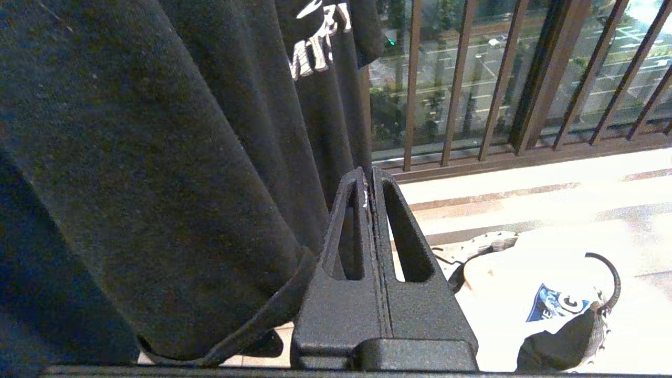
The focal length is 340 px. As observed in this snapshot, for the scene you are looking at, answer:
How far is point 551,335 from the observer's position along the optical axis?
0.755 metres

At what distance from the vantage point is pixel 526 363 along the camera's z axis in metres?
0.736

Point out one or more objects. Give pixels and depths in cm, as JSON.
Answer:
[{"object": "basket", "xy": [494, 242], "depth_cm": 91.8}]

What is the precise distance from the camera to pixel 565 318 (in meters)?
0.760
